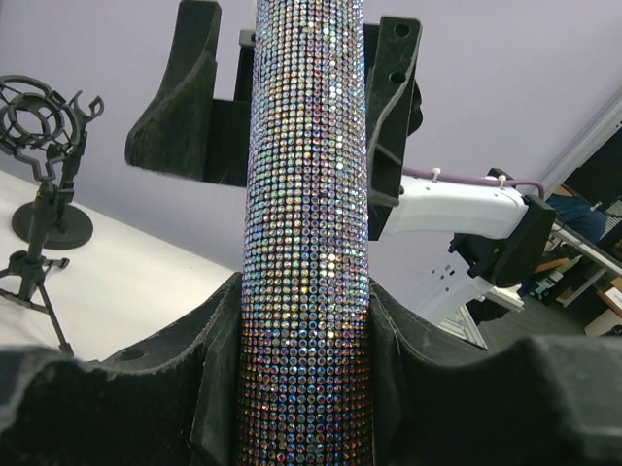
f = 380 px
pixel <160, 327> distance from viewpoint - 59.4 centimeters
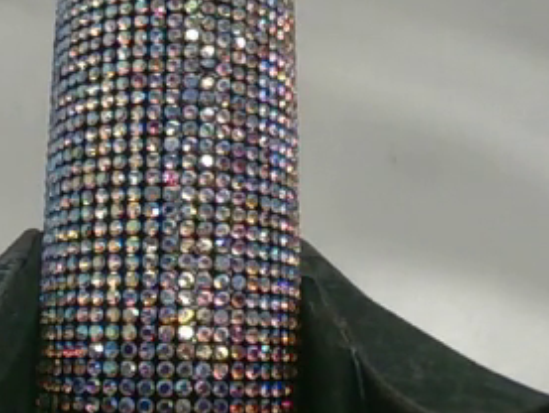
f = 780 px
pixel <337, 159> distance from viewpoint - 54.2 centimeters
